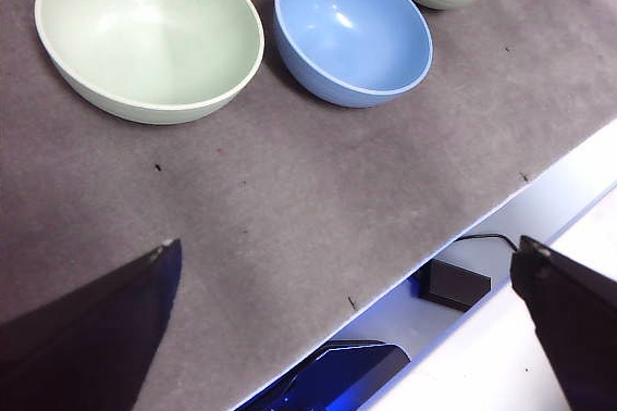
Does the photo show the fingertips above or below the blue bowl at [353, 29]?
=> The fingertips appear below the blue bowl at [353, 29] in the photo.
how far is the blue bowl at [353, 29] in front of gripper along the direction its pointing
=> Around 36.1 centimeters forward.
